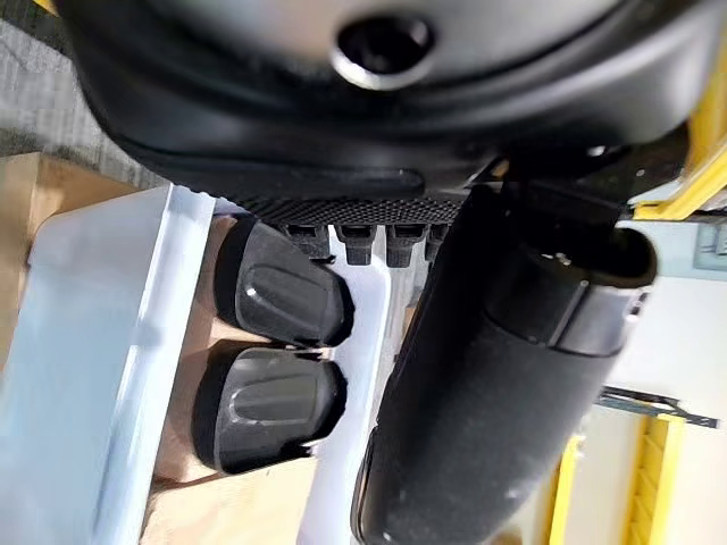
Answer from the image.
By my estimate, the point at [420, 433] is 8 cm from the camera.
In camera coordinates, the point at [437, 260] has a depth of 8 cm.
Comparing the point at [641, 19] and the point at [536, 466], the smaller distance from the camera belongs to the point at [641, 19].
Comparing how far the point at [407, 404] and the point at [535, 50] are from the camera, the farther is the point at [407, 404].
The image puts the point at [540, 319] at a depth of 6 cm.
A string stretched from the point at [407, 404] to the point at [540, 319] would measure 4 cm.
